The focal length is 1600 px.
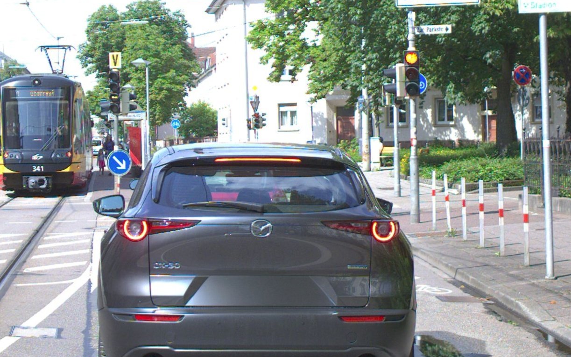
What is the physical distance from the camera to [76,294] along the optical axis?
1604cm

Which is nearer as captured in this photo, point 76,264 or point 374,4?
point 76,264

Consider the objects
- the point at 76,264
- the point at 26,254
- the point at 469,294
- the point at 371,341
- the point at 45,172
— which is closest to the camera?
the point at 371,341

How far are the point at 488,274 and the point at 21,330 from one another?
22.3 ft

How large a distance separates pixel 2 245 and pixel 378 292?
15757mm

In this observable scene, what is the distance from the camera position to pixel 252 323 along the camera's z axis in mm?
8432

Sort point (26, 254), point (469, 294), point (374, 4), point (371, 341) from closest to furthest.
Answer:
point (371, 341) < point (469, 294) < point (26, 254) < point (374, 4)

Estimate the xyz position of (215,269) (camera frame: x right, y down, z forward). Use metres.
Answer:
(-0.37, 0.48, 8.45)

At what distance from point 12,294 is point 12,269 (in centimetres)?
334

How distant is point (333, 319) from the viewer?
8466mm

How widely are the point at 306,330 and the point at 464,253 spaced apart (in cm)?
1268

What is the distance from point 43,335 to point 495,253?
9.05 metres

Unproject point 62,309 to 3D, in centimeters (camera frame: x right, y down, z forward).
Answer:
(-206, 120, 1469)

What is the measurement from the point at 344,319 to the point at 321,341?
0.17m

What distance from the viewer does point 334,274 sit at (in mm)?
8524

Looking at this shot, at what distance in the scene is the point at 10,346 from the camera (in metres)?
11.9

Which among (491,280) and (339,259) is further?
(491,280)

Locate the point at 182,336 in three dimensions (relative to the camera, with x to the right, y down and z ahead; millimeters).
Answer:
(-539, 823, 8402)

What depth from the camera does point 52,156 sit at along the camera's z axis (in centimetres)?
4428

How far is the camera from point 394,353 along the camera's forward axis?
8.51m

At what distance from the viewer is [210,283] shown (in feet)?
28.0

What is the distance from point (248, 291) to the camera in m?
8.57

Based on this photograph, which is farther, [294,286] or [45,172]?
[45,172]
